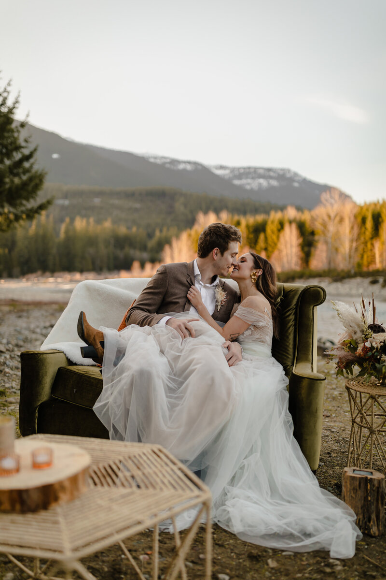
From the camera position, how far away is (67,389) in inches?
114

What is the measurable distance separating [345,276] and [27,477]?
20026 mm

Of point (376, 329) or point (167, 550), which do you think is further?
point (376, 329)

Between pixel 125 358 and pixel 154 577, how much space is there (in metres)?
1.24

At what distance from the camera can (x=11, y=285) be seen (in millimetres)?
19969

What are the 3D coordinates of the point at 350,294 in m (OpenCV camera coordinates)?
(6.95, 0.20, 18.44)

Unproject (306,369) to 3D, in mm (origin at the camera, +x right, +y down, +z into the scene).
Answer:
(755, 533, 2783)

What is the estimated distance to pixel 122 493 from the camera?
1307 millimetres

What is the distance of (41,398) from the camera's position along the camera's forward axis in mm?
2969

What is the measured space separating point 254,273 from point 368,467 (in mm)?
1632

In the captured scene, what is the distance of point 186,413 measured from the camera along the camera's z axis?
228cm

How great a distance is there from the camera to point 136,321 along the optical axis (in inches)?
122

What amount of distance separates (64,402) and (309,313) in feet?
6.25

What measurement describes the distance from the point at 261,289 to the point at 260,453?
1212mm

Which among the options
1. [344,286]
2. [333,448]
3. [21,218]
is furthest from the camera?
[344,286]

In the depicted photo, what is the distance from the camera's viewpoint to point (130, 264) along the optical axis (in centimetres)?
2348

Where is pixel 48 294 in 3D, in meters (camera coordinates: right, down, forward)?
(-6.64, 0.21, 19.23)

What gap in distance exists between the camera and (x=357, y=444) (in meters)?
3.08

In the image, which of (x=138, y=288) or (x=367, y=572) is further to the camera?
(x=138, y=288)

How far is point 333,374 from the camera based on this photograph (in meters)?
6.59

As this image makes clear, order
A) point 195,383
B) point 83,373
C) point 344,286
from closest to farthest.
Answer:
1. point 195,383
2. point 83,373
3. point 344,286

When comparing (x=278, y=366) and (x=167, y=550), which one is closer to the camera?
(x=167, y=550)

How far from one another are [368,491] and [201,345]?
1204mm
